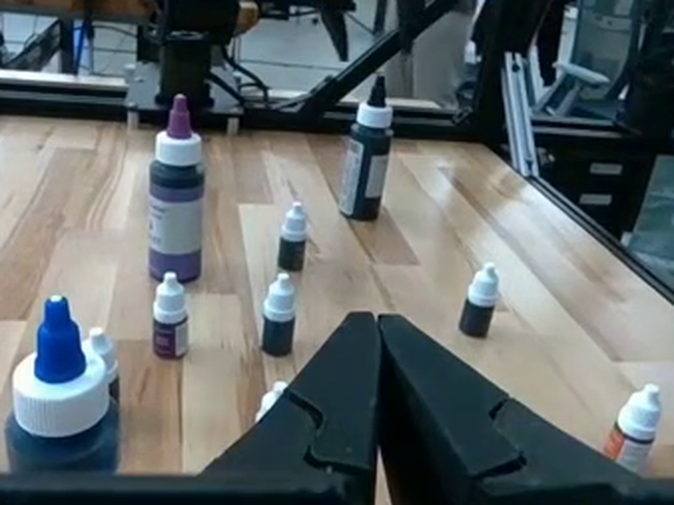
**Question:** Does nudging the blue-tipped bottle at (62, 428) on its right side, as the camera sees it, move it farther or closer, relative to the small bottle at (371, 128)?
[A] closer
[B] farther
**Answer:** B

**Question:** To put a marker next to the small bottle at (371, 128) on the side nearest the blue-tipped bottle at (62, 428), should it go on the right or left of the small bottle at (371, 128) in the photo?
[A] right
[B] left
**Answer:** B

**Question:** Rotate this image 180 degrees: would the blue-tipped bottle at (62, 428) then appear higher than the small bottle at (371, 128)?
[A] no
[B] yes
**Answer:** B

**Question:** If you set aside whichever of the blue-tipped bottle at (62, 428) and the small bottle at (371, 128) is farther from the camera, is the blue-tipped bottle at (62, 428) what remains?
[A] yes
[B] no
**Answer:** A

**Question:** Someone ordered these by distance from the lens, farthest first: the small bottle at (371, 128), then the blue-tipped bottle at (62, 428). Is that wrong or correct?
[A] correct
[B] wrong
**Answer:** A

